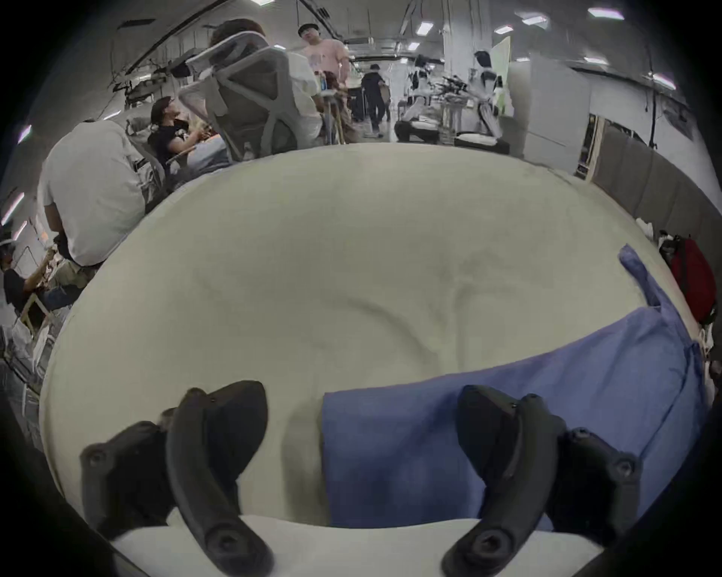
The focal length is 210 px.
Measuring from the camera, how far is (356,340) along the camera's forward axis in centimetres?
14.6

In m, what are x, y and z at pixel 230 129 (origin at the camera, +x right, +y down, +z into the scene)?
(-0.572, -0.700, 0.644)

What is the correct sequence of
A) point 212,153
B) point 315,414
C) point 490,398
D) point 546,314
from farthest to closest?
point 212,153 > point 546,314 > point 315,414 > point 490,398

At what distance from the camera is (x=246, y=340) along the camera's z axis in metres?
0.150

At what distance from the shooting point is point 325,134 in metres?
0.962

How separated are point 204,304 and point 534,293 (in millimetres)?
323

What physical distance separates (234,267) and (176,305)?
0.083 metres

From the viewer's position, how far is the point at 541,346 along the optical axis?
0.125m

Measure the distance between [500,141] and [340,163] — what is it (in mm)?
2716

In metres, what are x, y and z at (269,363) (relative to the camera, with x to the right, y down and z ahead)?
(-0.064, 0.053, 0.136)

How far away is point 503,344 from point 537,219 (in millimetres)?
266

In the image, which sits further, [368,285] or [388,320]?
[368,285]

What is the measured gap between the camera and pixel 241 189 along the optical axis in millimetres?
412

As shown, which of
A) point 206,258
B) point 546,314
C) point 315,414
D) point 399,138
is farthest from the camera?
point 399,138

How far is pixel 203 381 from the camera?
0.411ft

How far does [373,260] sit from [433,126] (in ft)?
11.965

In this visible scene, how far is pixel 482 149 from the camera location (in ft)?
6.465

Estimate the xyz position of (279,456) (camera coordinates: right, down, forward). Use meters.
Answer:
(-0.047, 0.097, 0.094)

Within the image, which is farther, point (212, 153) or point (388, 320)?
point (212, 153)

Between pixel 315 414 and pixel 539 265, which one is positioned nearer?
pixel 315 414

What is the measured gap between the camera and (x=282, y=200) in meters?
0.326

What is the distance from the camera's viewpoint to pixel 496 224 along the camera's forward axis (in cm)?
24.2
